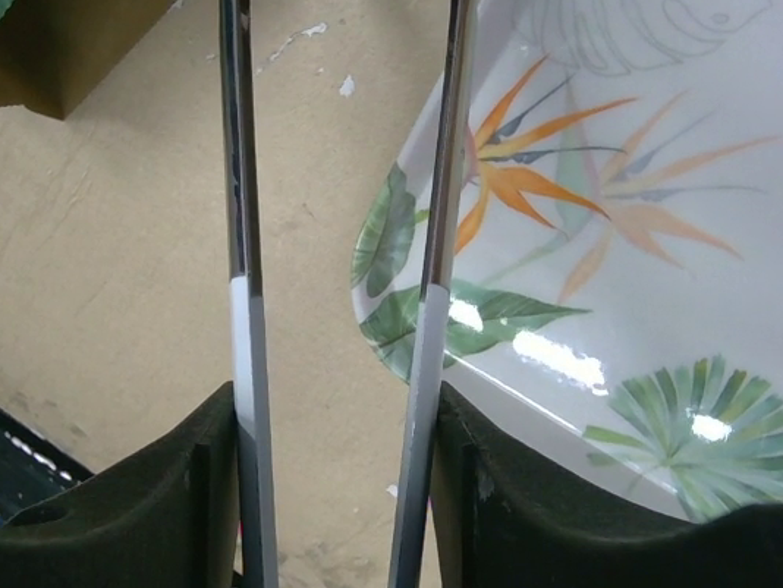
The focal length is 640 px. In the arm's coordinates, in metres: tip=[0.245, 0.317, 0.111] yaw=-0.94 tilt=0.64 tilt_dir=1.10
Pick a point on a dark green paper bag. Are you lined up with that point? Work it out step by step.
Dark green paper bag: at (40, 12)
Going straight down, the gripper lands at: (420, 289)
Offset right in the picture ~ -0.151 m
Offset up in the picture ~ 0.099 m
Picture right, in the arm's axes = (cos(yaw), sin(yaw)) = (cos(-0.94), sin(-0.94)) = (0.590, -0.808)
Picture up, in the arm's axes = (-sin(yaw), cos(yaw)) = (0.808, 0.590)
Move = offset right * picture right + offset up * picture up = -0.151 * (0.590, -0.808) + 0.099 * (0.808, 0.590) = (-0.009, 0.180) m
New position = tip + move = (0.245, 0.317) + (-0.009, 0.180) = (0.236, 0.497) m
Length of the move = sqrt((-0.009)**2 + 0.180**2) = 0.180 m
Lined up (within 0.02 m)? 0.180 >= 0.02, so no
